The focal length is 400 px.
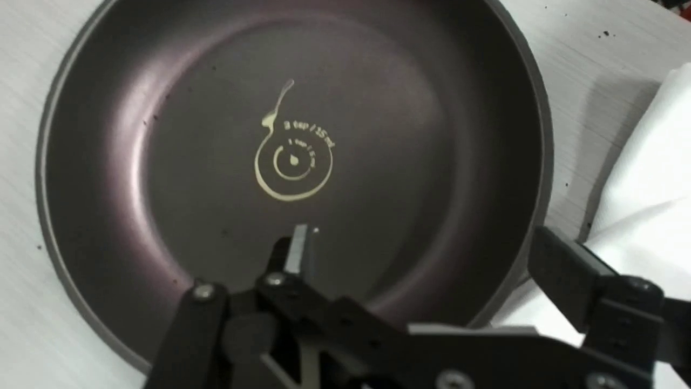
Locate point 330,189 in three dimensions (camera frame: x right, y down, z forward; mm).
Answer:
(-13, -5, 291)

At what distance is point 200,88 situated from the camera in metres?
0.310

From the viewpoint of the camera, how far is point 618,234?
24.3 centimetres

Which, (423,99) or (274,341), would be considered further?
(423,99)

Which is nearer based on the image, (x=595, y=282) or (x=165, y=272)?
(x=595, y=282)

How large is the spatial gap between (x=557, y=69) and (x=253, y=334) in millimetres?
292

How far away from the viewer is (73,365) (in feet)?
0.944

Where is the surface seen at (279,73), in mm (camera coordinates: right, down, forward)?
(-53, -95, 307)

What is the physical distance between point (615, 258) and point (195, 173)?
0.949ft

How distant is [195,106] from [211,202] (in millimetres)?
78

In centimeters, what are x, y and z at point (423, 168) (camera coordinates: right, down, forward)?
(5.5, -2.0, 28.8)

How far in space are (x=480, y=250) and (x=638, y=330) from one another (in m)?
0.164

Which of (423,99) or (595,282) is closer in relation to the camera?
(595,282)

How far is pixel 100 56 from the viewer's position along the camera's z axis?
0.276 meters

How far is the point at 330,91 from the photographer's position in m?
0.302

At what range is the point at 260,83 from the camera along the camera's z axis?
0.307m

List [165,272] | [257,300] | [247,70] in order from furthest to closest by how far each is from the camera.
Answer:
[247,70] → [165,272] → [257,300]

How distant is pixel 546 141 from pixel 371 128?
11.9 centimetres

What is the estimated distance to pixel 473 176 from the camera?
0.921 feet

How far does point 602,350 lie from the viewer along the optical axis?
0.273 feet

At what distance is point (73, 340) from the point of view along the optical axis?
290 mm

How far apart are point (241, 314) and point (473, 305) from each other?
0.157 metres

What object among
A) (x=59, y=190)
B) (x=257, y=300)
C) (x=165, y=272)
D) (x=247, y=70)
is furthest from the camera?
(x=247, y=70)
